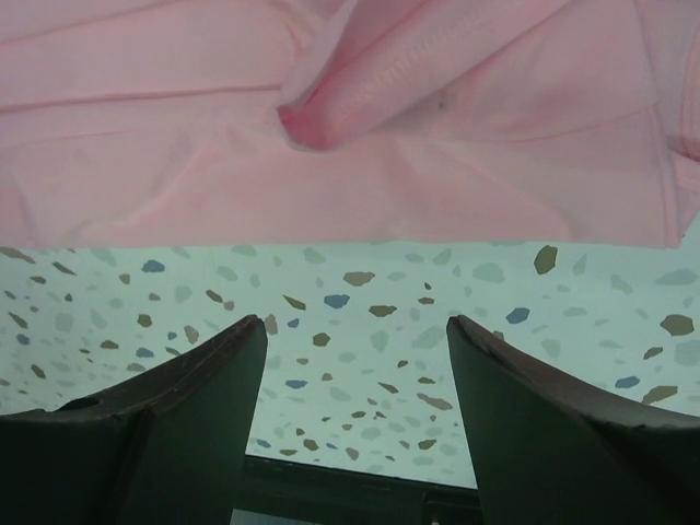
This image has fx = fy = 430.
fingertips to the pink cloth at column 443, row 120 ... 12.4 cm
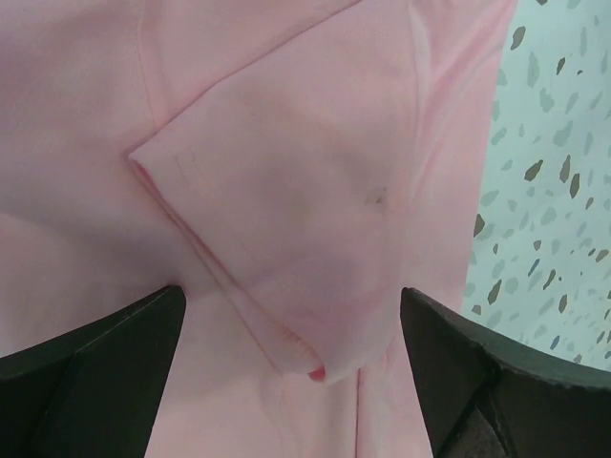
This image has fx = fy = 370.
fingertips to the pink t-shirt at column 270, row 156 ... 5.4 cm
